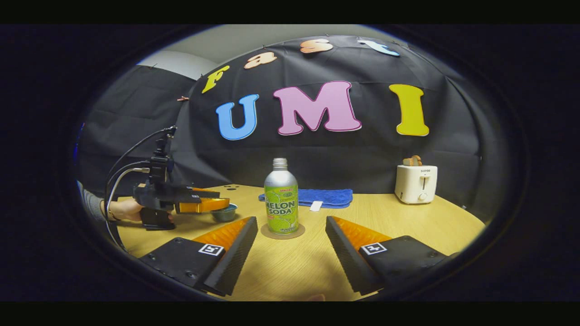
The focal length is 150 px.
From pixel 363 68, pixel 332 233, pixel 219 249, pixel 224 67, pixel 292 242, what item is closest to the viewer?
pixel 219 249

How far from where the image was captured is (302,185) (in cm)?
66.1

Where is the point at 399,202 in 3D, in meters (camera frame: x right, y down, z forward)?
(0.382, 0.144, 0.388)

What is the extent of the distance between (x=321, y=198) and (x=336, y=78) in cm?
57.7

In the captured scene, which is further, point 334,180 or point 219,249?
point 334,180

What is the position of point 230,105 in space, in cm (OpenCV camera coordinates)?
(-34.2, -39.3, 70.8)

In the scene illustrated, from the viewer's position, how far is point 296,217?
28.2cm

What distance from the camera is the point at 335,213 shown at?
38.1cm

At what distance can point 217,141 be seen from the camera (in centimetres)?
78.8

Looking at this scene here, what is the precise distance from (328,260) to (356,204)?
30.6cm

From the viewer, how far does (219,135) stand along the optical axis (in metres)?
0.772

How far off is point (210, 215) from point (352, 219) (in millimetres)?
407

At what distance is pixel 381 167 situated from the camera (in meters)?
0.518

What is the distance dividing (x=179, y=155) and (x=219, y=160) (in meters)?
0.379

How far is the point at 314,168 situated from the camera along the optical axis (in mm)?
625

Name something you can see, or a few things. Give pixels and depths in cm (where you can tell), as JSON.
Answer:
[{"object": "teacup", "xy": [224, 213], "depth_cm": 32.1}, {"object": "round brown coaster", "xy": [283, 236], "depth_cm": 27.0}, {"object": "white toaster", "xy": [416, 184]}, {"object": "water bottle", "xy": [281, 197]}, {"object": "folded blue towel", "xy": [324, 197], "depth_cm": 50.6}, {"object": "worktop", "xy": [294, 266], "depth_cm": 17.2}]

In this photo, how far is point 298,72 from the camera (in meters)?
0.554

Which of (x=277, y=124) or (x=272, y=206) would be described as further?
(x=277, y=124)
